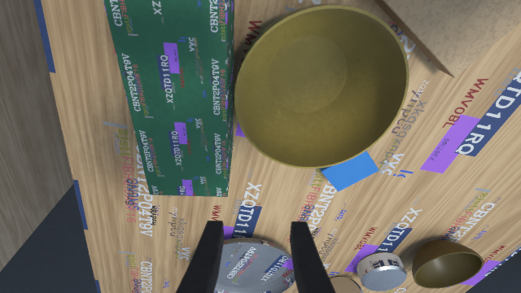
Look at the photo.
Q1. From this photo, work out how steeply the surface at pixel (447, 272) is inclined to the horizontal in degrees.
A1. 58

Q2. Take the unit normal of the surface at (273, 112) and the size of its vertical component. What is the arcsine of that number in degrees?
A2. 47

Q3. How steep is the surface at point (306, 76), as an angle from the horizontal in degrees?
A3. 0

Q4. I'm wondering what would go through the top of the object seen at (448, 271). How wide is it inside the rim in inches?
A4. 4

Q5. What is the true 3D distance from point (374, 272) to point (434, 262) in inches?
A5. 5

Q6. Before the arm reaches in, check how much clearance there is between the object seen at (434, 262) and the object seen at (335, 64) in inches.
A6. 12

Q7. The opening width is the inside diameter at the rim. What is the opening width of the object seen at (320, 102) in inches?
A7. 6

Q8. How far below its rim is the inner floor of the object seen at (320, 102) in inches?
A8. 3

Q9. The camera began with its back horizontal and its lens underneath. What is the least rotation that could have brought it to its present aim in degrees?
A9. 34

